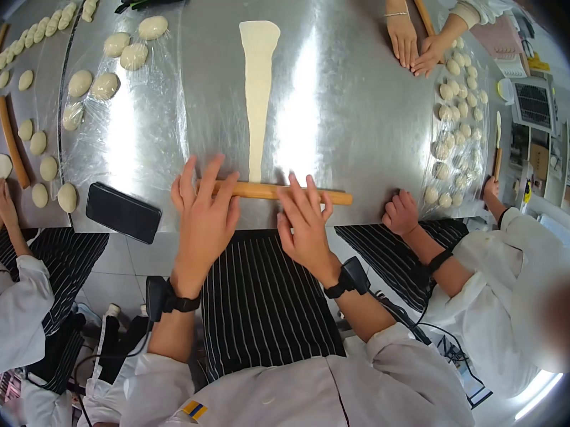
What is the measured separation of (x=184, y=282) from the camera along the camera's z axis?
0.989ft

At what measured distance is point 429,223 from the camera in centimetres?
70.0

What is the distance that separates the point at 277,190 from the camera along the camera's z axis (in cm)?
37.3

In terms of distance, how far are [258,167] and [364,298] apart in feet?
1.065

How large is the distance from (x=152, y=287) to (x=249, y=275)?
40.8 centimetres

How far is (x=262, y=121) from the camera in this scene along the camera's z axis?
0.353 m

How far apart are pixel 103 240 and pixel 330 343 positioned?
98.5cm

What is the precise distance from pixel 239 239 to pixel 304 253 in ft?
1.586

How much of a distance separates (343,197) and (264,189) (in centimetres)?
15.9

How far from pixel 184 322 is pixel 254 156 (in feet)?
1.040

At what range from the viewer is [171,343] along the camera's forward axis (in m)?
0.290

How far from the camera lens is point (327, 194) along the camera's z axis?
0.407 m

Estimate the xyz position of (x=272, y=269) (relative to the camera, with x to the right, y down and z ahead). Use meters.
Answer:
(-0.039, 0.176, 0.676)

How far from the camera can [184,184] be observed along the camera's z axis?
0.985 ft

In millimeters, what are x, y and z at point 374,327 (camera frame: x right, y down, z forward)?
(188, 231, 376)

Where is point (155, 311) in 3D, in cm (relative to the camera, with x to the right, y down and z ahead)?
(-19.1, 14.7, 26.0)

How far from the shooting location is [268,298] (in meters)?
0.571

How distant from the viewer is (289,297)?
58.0 cm
